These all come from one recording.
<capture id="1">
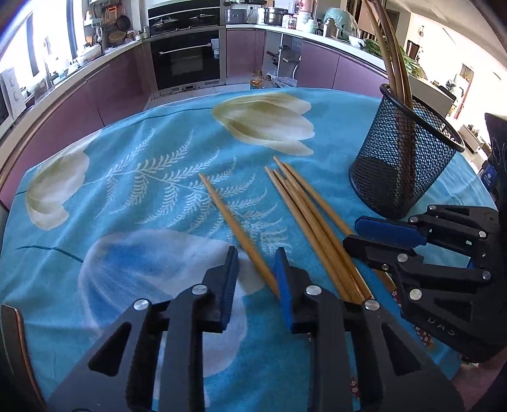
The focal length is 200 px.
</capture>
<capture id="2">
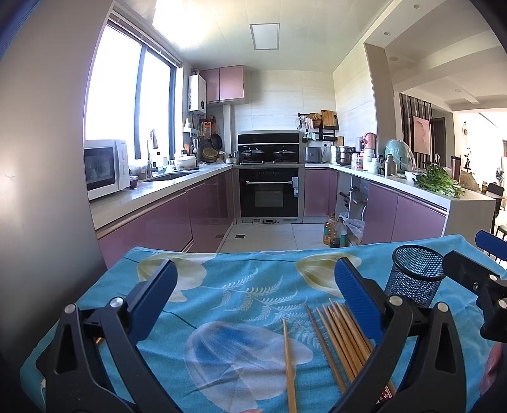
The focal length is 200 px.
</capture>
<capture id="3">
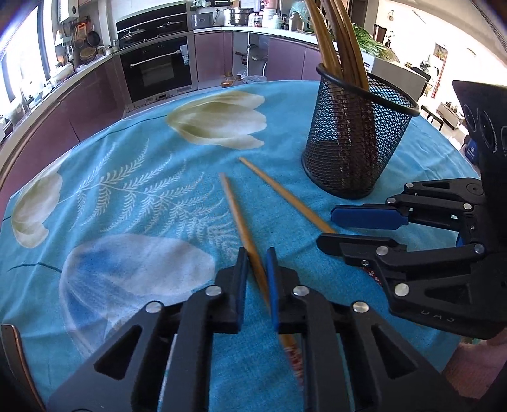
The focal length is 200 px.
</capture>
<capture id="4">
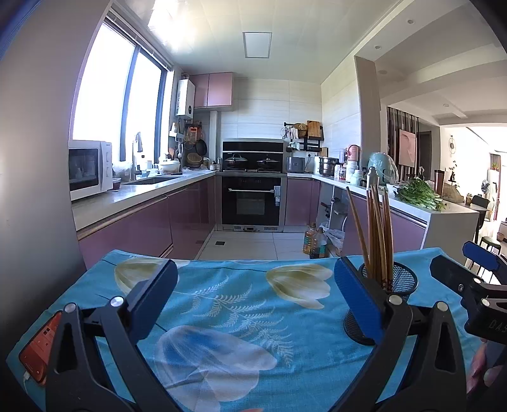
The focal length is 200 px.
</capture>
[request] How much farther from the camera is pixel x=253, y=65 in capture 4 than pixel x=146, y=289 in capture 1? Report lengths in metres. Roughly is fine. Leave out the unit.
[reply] 2.09
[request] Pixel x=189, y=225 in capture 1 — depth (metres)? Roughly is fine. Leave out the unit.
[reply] 0.14
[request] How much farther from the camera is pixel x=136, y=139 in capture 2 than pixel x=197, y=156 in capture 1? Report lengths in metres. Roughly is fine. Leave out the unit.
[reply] 1.29
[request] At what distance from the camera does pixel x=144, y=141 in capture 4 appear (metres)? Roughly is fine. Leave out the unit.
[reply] 1.87
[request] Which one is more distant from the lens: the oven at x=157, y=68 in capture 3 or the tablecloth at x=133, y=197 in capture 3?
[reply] oven
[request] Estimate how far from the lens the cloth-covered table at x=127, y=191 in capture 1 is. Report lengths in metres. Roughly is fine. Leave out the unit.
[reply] 0.15
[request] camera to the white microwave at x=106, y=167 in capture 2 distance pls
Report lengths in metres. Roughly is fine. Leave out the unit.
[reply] 0.66
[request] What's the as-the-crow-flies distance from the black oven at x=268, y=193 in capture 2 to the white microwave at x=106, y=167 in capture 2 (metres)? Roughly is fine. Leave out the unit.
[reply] 2.03
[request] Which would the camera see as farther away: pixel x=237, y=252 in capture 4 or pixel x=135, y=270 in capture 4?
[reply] pixel x=237, y=252 in capture 4
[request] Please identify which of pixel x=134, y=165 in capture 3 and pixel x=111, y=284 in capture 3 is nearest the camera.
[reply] pixel x=111, y=284 in capture 3
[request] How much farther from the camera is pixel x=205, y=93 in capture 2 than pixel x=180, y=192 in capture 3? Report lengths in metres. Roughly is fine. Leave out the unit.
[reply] 2.31
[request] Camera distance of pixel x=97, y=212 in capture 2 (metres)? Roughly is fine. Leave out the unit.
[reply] 0.46
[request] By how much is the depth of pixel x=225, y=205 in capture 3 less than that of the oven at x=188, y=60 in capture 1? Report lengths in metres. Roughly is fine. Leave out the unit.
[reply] 1.49
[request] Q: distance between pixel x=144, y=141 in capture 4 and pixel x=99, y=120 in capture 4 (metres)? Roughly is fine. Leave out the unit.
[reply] 0.81
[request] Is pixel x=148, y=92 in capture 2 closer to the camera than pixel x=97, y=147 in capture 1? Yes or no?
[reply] No.
